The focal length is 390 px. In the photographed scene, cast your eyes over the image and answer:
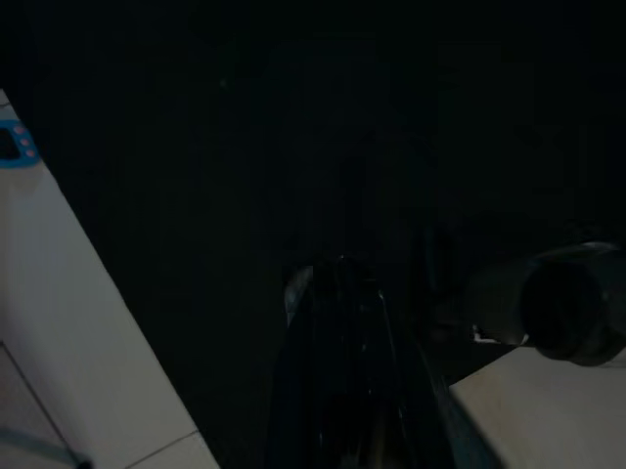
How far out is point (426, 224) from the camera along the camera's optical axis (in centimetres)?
58.8

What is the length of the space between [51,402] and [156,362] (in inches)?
6.43

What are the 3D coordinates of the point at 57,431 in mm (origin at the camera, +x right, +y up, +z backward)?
(-388, -295, -581)

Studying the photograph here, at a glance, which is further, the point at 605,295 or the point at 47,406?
the point at 47,406

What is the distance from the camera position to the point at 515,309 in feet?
1.16

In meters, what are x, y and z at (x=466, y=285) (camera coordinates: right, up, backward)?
(0.197, -0.065, -0.509)

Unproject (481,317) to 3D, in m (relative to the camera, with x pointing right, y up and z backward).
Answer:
(0.182, -0.089, -0.426)

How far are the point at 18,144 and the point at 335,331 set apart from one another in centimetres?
63.7

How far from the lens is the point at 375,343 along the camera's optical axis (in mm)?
68

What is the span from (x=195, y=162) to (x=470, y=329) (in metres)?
0.43

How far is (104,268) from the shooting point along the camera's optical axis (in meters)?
0.56

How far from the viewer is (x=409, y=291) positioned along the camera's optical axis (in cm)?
59.1

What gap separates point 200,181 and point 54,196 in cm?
20.6

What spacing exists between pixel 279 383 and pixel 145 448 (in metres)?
0.68

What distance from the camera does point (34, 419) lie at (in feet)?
1.89

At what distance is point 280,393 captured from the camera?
0.216 ft

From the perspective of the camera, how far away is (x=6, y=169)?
53.5 cm

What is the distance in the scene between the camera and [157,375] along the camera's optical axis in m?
0.59

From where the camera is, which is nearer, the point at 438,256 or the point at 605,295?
the point at 605,295

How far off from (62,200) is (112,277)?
0.13m
